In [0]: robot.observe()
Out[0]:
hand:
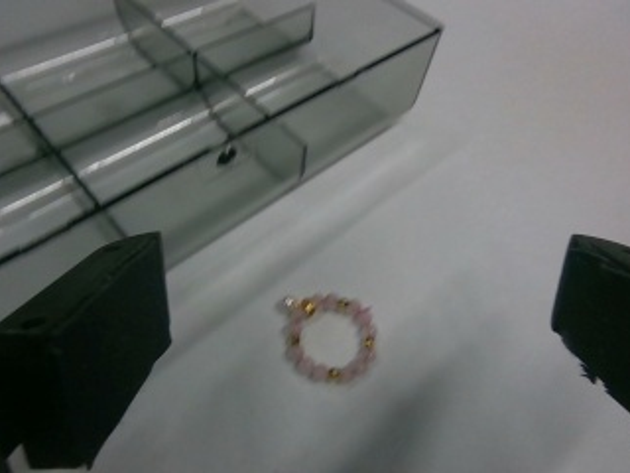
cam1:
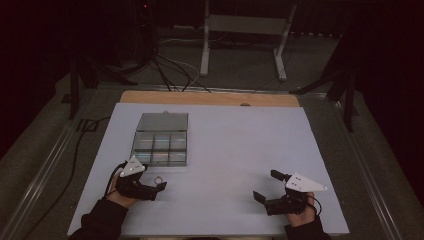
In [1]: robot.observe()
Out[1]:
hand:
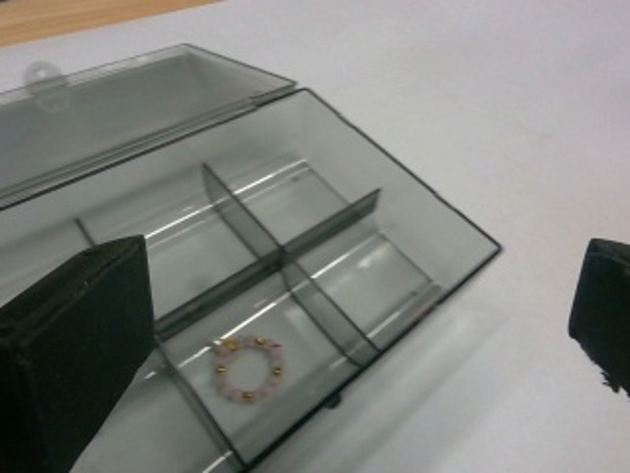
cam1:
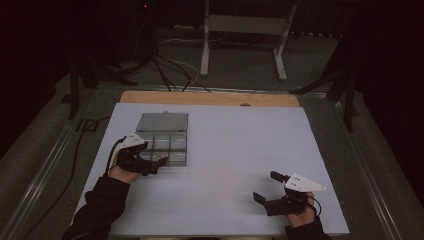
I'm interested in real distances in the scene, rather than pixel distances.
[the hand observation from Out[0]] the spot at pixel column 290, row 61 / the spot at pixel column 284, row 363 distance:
133 mm
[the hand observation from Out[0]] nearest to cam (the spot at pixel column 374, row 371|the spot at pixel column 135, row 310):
The spot at pixel column 135, row 310
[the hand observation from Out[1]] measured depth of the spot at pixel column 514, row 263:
223 mm
